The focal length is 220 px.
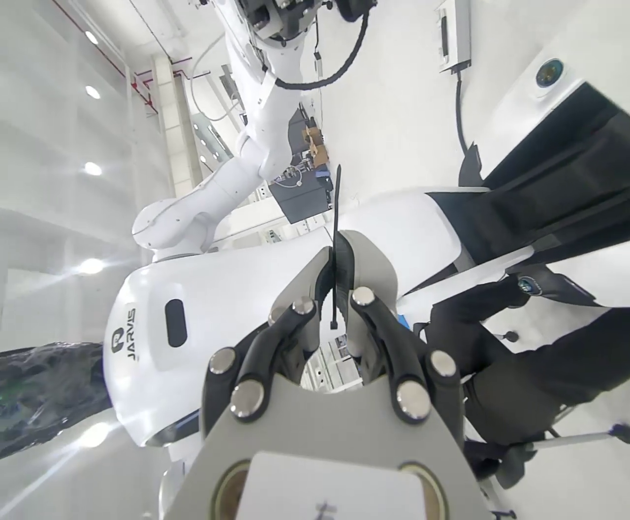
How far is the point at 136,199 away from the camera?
4615 mm

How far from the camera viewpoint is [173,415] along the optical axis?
0.999 feet

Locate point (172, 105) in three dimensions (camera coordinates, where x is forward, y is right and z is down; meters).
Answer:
(5.410, -3.986, -3.384)

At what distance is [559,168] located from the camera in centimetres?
52.6

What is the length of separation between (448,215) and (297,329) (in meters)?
0.720

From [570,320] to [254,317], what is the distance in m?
1.361

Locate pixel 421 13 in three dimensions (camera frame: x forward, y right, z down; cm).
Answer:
(113.7, 45.0, -119.1)

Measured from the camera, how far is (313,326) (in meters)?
0.085

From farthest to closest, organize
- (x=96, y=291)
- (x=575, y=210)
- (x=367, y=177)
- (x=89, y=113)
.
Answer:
1. (x=89, y=113)
2. (x=96, y=291)
3. (x=367, y=177)
4. (x=575, y=210)

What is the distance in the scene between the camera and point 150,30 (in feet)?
16.836

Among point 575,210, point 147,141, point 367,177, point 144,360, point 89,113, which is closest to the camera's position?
point 144,360

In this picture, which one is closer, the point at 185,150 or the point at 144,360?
the point at 144,360

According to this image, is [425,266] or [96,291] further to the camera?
[96,291]

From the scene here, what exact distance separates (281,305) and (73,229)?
5.477 m

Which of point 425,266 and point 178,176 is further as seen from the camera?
point 178,176

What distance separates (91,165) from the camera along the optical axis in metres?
4.086

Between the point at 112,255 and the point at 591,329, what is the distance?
5.737 metres

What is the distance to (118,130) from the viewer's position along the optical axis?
15.560 ft

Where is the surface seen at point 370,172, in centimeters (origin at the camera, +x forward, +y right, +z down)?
(254.9, 42.7, -82.4)

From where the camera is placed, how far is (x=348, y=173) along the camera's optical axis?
3.411m

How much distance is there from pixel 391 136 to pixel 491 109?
957 mm

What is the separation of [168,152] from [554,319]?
7229mm

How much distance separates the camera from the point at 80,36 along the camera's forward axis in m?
4.567
